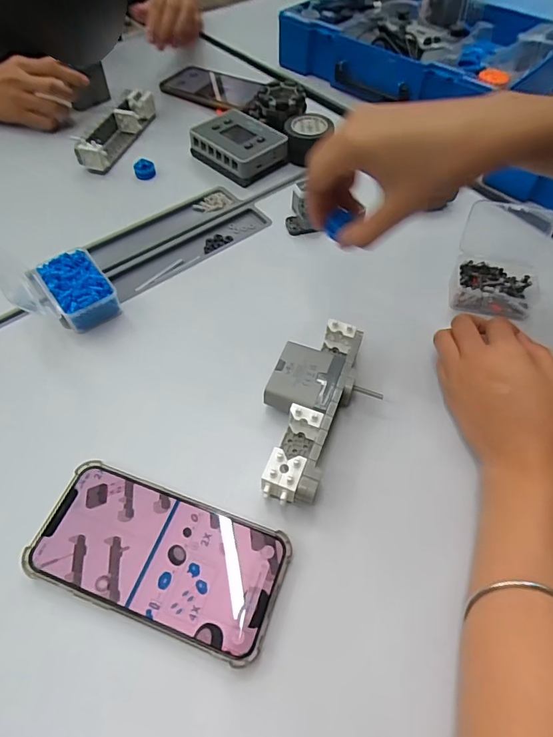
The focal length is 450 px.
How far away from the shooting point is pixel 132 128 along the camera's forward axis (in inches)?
22.94

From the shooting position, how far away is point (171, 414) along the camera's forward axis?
0.394 m

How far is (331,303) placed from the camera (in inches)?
17.46

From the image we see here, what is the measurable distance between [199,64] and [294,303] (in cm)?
48.5

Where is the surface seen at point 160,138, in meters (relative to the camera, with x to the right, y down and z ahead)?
(-0.154, -0.304, 0.592)

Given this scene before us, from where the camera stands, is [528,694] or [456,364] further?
[456,364]

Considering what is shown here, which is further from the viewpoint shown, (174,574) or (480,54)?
(480,54)

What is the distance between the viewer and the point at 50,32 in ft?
2.791

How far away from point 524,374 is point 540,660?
0.176 metres

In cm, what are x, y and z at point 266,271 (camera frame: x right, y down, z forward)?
(-1.0, -10.0, 46.1)

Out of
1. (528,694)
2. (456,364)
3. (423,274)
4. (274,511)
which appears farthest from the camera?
(423,274)

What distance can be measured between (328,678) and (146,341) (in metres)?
0.300

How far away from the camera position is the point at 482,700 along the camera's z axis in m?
0.238

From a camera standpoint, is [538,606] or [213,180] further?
[213,180]

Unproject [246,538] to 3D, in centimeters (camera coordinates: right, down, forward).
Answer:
(-2.0, 11.5, 30.4)

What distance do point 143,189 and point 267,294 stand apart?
0.733 ft

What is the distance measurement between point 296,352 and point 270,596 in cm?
17.7

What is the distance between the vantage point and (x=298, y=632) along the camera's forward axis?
0.282 meters

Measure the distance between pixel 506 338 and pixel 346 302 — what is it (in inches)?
5.96

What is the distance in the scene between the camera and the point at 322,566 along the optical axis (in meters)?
0.303

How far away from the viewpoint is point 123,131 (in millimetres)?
580

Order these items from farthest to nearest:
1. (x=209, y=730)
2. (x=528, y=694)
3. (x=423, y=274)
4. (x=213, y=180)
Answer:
1. (x=213, y=180)
2. (x=423, y=274)
3. (x=209, y=730)
4. (x=528, y=694)

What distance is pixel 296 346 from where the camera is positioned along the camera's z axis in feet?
1.203
